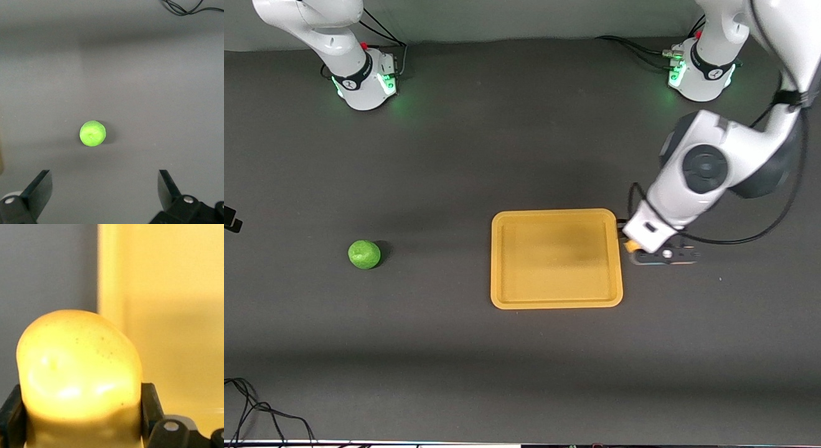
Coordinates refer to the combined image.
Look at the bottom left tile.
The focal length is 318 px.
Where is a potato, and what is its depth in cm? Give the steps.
Location: (79, 380)
Edges: (22, 399), (141, 397)
Size in pixels = sqrt((141 - 22)^2 + (399 - 397)^2) = 119 px
Physical size: about 5.0 cm
Distance from the camera = focal length * physical size / size in pixels = 318 * 5.0 / 119 = 13.4 cm
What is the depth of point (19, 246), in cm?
31.1
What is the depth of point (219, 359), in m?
0.336
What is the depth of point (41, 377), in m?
0.127
